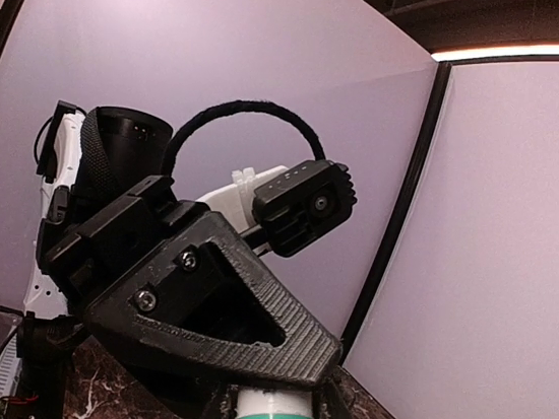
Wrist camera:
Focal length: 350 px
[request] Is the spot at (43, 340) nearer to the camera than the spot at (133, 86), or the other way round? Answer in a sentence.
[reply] Between the spot at (43, 340) and the spot at (133, 86), the nearer to the camera turns out to be the spot at (43, 340).
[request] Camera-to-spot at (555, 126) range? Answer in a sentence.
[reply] The camera depth at the spot at (555, 126) is 583 mm.
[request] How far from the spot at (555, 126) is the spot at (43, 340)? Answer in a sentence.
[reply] As the crow flies, the spot at (43, 340) to the spot at (555, 126) is 1014 mm.
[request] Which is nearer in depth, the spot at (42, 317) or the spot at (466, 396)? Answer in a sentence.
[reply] Of the spot at (466, 396) and the spot at (42, 317), the one nearer the lens is the spot at (42, 317).
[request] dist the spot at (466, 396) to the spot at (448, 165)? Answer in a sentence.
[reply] The spot at (466, 396) and the spot at (448, 165) sit about 566 mm from each other.
